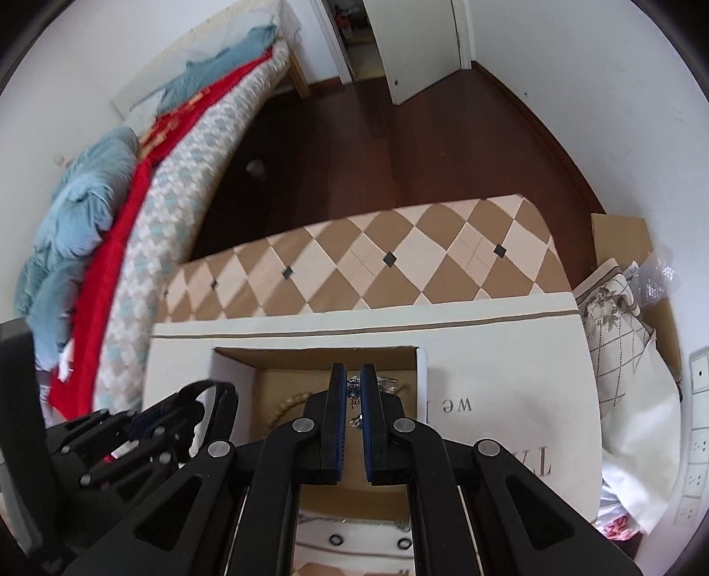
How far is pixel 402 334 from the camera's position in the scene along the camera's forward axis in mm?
251

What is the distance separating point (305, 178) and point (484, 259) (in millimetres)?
1017

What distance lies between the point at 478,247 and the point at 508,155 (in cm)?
93.8

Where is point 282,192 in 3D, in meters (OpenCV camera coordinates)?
(-0.305, -0.470, 1.086)

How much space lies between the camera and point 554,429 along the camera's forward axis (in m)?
0.174

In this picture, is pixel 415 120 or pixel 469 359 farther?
pixel 415 120

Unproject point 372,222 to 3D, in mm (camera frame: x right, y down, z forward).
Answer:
(23, -93, 311)

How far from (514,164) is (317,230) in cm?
95.7

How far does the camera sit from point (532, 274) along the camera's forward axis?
235 millimetres

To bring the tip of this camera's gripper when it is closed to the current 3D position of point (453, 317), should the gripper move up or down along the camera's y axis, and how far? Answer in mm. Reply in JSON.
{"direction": "up", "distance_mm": 21}

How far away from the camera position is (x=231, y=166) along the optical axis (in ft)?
4.362

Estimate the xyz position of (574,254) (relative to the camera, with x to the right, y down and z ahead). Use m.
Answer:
(0.702, -0.146, 0.647)

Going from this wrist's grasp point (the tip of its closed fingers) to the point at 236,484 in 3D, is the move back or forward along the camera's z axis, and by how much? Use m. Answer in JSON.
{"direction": "back", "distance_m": 0.067}

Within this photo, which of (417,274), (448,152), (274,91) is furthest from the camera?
(274,91)

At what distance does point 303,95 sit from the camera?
1.496 m

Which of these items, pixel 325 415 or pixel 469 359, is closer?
pixel 325 415

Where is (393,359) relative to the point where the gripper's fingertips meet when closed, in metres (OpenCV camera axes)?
(0.030, 0.007, 0.072)

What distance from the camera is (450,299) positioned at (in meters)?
0.251

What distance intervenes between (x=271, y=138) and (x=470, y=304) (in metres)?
1.580

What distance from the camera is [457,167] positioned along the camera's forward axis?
2.930ft

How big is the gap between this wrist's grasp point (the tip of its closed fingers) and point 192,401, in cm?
12.3

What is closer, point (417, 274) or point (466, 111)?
point (417, 274)

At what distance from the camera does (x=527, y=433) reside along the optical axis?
18.2 centimetres

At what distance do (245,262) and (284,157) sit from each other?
3.647 ft

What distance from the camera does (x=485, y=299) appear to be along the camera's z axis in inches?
9.49

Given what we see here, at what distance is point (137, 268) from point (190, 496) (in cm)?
54.9

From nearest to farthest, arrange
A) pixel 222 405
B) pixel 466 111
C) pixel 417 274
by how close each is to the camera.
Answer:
pixel 222 405
pixel 417 274
pixel 466 111
